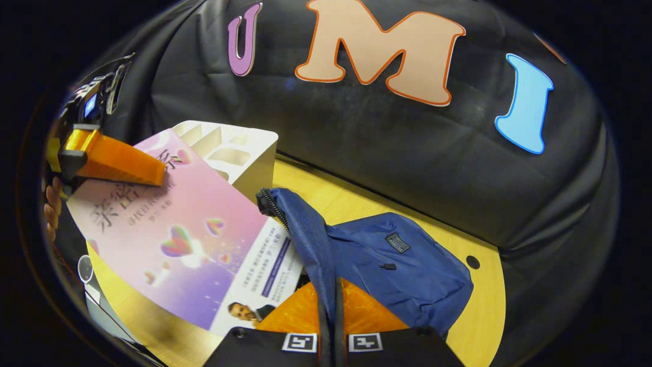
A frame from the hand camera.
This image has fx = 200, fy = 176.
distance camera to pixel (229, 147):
36.4 cm
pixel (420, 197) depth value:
49.4 cm
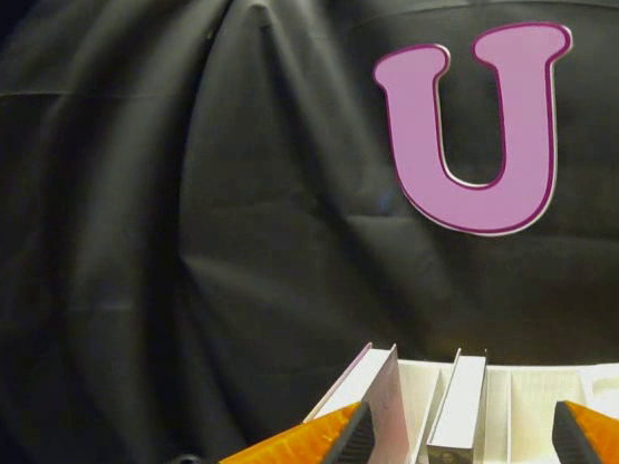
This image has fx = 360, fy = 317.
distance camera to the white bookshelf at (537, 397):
30.2 cm
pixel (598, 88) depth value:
29.5 cm
